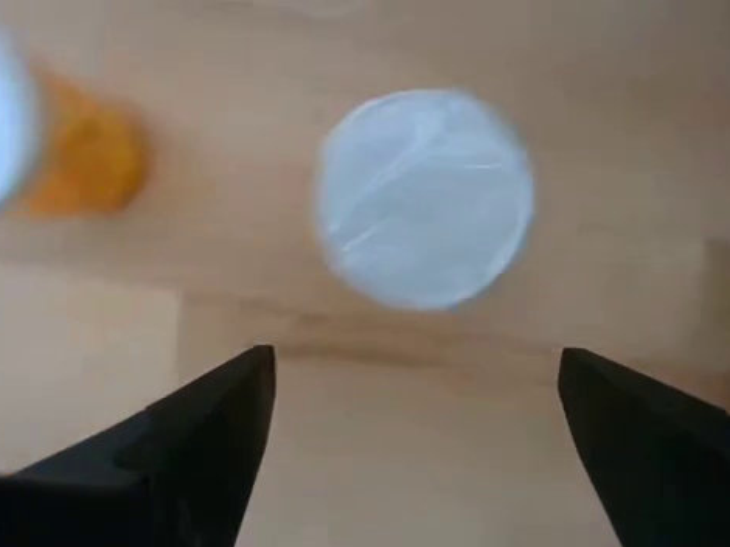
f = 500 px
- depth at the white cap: 10.1 cm.
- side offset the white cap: Left by 0.1 cm.
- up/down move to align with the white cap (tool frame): Up by 3.6 cm.
